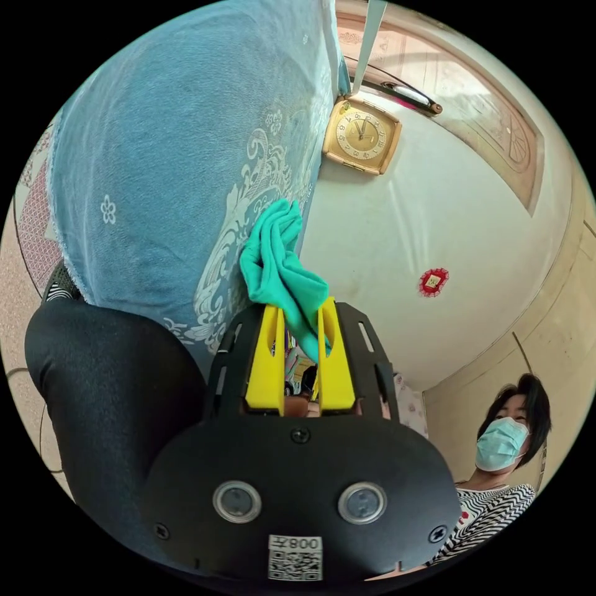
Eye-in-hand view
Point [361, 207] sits 3.4 feet from the camera.
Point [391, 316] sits 5.4 feet from the camera.
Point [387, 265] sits 4.2 feet from the camera.
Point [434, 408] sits 7.9 feet from the camera.
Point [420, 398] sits 8.8 feet from the camera.
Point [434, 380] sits 8.2 feet from the camera.
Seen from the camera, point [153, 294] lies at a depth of 0.5 feet.
